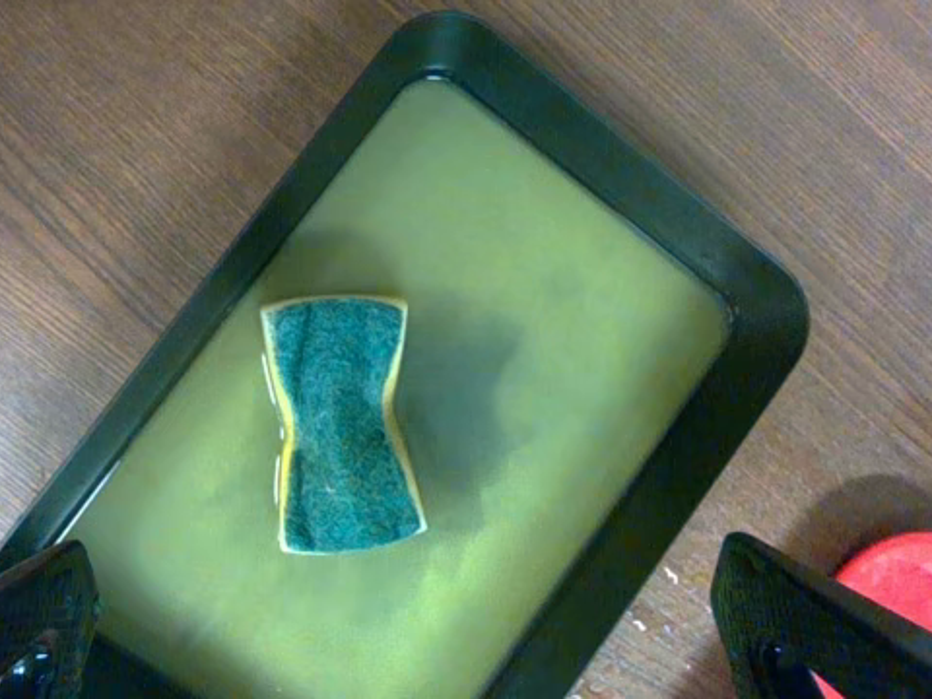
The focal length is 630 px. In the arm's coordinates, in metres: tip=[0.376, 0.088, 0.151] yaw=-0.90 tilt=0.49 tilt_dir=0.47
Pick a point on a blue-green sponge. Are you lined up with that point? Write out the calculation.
Blue-green sponge: pixel (350, 498)
Going straight down, the gripper lands at: (367, 455)
Offset right in the picture ≈ -0.006 m
Offset up in the picture ≈ -0.014 m
Picture right, in the arm's axes = (cos(yaw), sin(yaw)) = (cos(-0.90), sin(-0.90)) = (0.622, -0.783)
Picture up, in the arm's axes = (-sin(yaw), cos(yaw)) = (0.783, 0.622)
Move = offset right × picture right + offset up × picture up = -0.006 × (0.622, -0.783) + (-0.014) × (0.783, 0.622) = (-0.015, -0.004) m
Target = tip + move = (0.376, 0.088) + (-0.015, -0.004) = (0.361, 0.084) m
Distance to move = √((-0.015)² + (-0.004)²) = 0.016 m
Lined up (within 0.02 m)? 0.016 < 0.02, so yes
